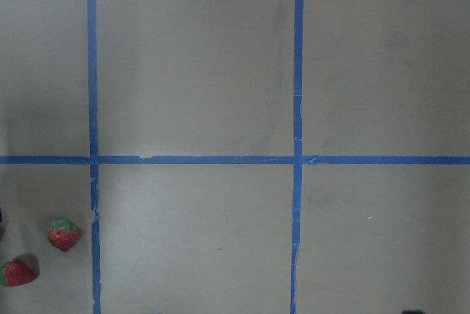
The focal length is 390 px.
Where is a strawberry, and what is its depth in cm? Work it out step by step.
Pixel: (14, 273)
Endpoints: (12, 261), (20, 284)
Size in the image = √((20 - 12)² + (284 - 261)²) = 24 px
Actual size ≈ 2.8 cm
Distance from the camera = focal length · actual size / size in the image = 390 · 2.8 / 24 = 45.5 cm
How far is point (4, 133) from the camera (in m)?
0.46
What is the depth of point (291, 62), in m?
0.46
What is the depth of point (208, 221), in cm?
47.1
